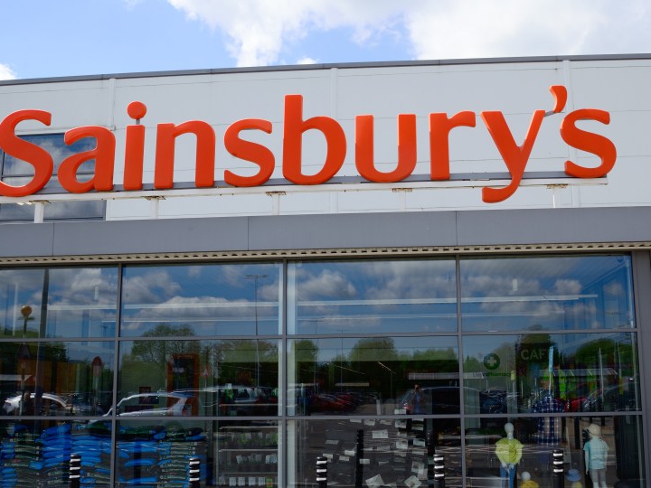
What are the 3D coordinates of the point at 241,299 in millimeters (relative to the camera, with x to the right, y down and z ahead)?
(-1234, 820, 11304)

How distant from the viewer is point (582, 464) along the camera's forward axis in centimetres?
1073

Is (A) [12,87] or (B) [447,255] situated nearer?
(B) [447,255]

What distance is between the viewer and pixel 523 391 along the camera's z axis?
428 inches

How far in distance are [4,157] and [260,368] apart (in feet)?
29.0

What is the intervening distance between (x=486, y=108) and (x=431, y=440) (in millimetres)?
7537

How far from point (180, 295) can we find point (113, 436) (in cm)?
224

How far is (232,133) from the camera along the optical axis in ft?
37.3

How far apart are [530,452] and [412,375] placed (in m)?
1.93

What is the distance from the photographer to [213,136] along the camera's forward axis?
37.6 ft

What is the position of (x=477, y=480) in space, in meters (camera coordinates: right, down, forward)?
(2.12, 3.29, 10.73)

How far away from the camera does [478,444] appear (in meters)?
10.8

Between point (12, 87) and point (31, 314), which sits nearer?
point (31, 314)

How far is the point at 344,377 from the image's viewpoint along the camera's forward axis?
1095cm

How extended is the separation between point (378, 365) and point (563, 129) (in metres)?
4.30

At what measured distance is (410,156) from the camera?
11.1 m

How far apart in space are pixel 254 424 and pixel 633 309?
220 inches

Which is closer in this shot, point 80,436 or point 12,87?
point 80,436

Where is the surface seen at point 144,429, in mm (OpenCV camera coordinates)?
(-2623, 2688, 11056)

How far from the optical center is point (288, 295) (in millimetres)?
11218

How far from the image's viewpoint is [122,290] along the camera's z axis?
11.4 metres
